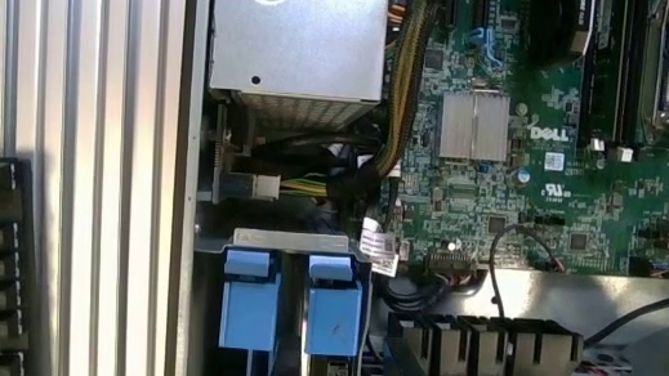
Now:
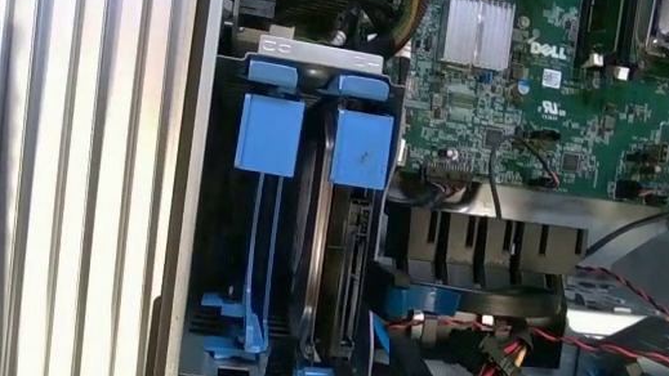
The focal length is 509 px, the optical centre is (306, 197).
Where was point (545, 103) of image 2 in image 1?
[549, 186]
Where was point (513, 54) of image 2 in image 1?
[512, 142]
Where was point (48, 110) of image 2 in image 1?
[79, 225]
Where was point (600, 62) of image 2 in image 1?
[600, 147]
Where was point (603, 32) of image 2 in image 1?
[602, 118]
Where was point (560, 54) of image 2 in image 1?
[561, 136]
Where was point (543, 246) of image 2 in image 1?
[537, 355]
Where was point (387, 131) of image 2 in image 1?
[355, 304]
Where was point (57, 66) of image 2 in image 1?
[84, 185]
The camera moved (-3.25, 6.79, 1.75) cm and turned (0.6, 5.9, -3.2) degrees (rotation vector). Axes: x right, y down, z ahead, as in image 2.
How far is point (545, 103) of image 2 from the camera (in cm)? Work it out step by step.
Match in image 1: (549, 186)
Lens distortion: small
Corrected for the turn = (549, 186) rotated by (-0.6, -5.9, 3.2) degrees = (488, 203)
Disparity in y = 203 − 103 = 100 px
Pixels from centre = 203 − 197 = 6 px
Depth = (focal length × move down − pixels from centre × move ahead) / disparity = (509 × 6.79 − 6 × 1.75) / 100 = (3456.11 − 10.5) / 100 = 3445.61 / 100 = 34.5 cm
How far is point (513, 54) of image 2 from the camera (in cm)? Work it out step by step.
Match in image 1: (512, 142)
Lens distortion: small
Corrected for the turn = (512, 142) rotated by (-0.6, -5.9, 3.2) degrees = (456, 159)
Disparity in y = 159 − 54 = 105 px
Pixels from centre = 159 − 197 = -38 px
Depth = (focal length × move down − pixels from centre × move ahead) / disparity = (509 × 6.79 − (-38) × 1.75) / 105 = (3456.11 − (-66.5)) / 105 = 3522.61 / 105 = 33.5 cm
